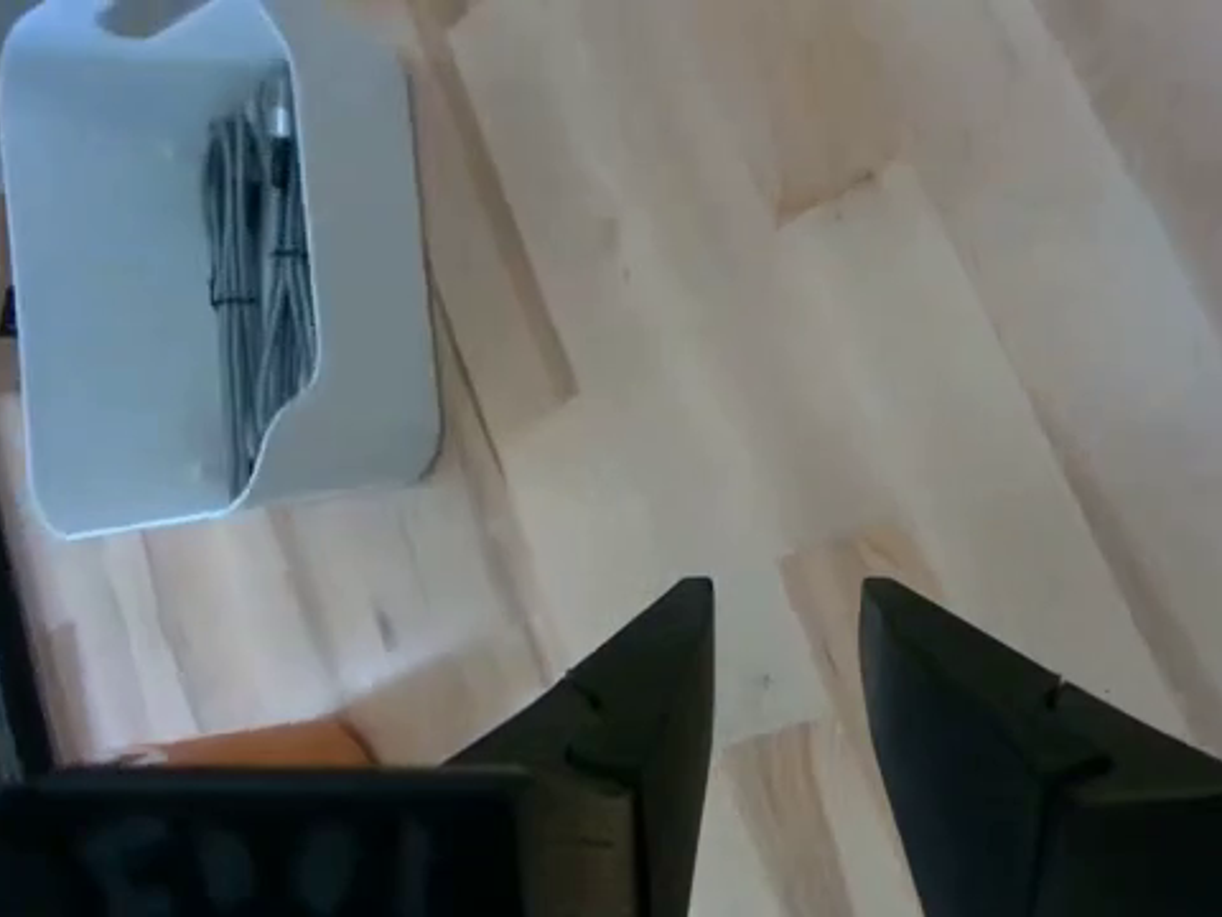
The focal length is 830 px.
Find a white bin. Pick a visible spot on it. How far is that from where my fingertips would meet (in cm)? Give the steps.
Where the fingertips would meet: at (781, 610), depth ≈ 11.0 cm
White bin: at (113, 100), depth ≈ 33.4 cm
Ahead = object depth - fingertip depth = 33.4 - 11.0 = 22.4 cm
Right of the fingertips ≈ -25.3 cm
Down from the fingertips ≈ -16.9 cm
Total distance = sqrt(ahead^2 + right^2 + down^2) = sqrt(22.4^2 + (-25.3)^2 + (-16.9)^2) = 37.8 cm
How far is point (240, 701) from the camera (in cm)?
38.1
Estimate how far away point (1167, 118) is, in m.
0.205
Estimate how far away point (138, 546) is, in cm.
41.6
